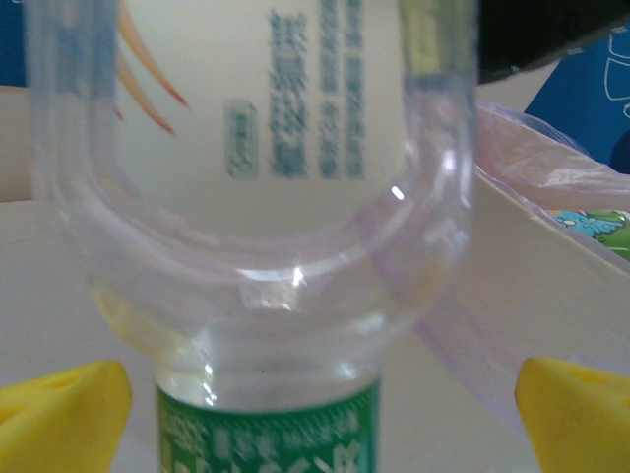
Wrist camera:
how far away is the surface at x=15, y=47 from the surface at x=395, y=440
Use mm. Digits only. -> 542
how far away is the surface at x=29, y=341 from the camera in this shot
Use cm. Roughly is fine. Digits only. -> 33
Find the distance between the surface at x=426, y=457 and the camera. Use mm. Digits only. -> 387
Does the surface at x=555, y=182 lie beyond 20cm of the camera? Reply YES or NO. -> YES
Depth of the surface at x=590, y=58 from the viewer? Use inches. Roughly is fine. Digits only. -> 24
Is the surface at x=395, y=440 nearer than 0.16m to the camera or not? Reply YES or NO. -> NO
